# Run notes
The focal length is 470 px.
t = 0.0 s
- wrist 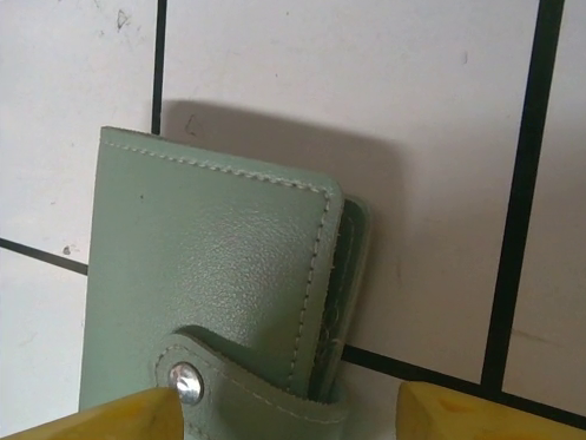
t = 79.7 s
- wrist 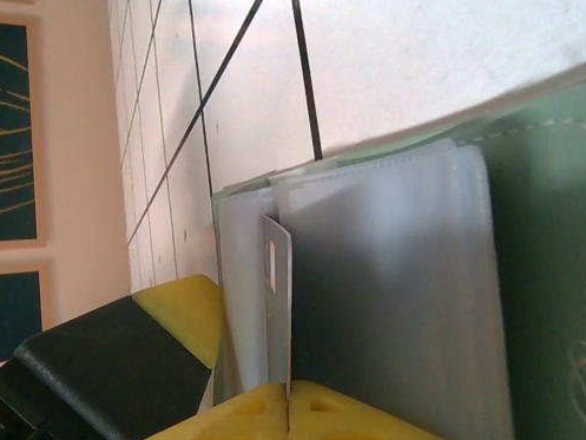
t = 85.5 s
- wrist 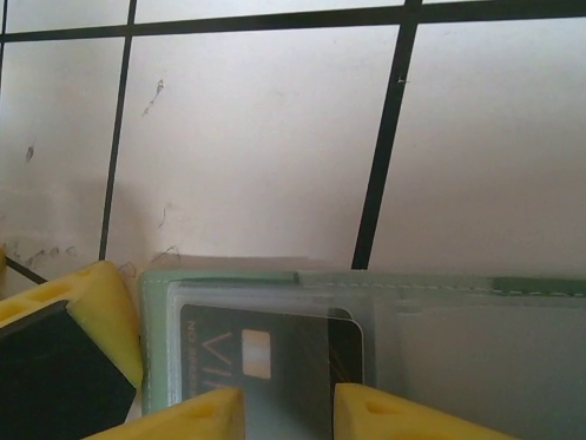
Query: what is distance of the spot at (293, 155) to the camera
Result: 11.6 cm
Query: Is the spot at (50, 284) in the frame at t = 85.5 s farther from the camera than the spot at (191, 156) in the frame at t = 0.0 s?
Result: yes
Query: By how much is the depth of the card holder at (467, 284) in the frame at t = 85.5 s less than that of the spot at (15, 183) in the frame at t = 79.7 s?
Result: 51.2 cm
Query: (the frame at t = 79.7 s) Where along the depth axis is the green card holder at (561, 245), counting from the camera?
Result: 5.8 cm
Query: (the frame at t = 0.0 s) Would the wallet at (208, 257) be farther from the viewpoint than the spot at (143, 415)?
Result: yes
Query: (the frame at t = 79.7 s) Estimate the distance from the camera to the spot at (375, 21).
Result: 9.2 cm
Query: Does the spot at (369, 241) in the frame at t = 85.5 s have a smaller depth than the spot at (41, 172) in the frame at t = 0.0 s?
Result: yes
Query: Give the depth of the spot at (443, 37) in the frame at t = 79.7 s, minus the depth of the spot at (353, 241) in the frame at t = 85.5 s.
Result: -3.0 cm
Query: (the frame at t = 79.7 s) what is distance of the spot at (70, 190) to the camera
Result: 62.3 cm
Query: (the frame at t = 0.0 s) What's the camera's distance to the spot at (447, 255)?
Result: 9.5 cm
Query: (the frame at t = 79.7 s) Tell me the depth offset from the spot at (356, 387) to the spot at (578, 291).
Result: -4.1 cm
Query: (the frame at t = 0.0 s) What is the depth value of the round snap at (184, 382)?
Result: 10.0 cm
